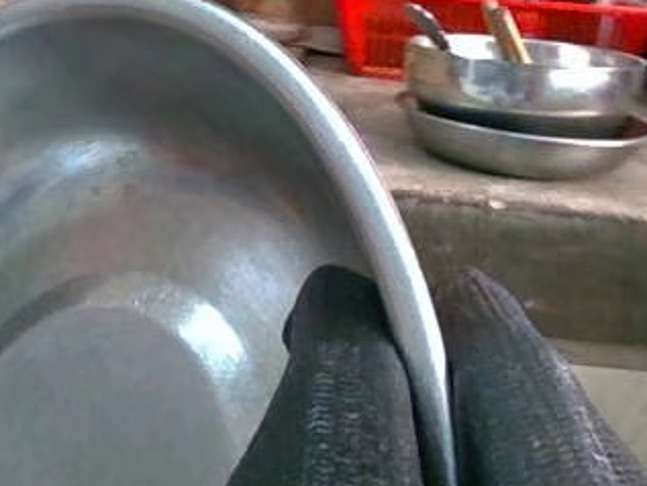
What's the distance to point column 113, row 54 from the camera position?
Looks like 13.0 centimeters.

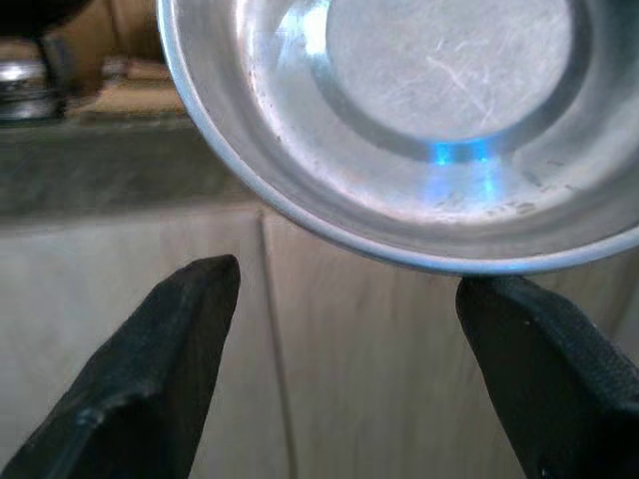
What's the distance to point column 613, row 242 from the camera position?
Looks like 8.5 centimeters.

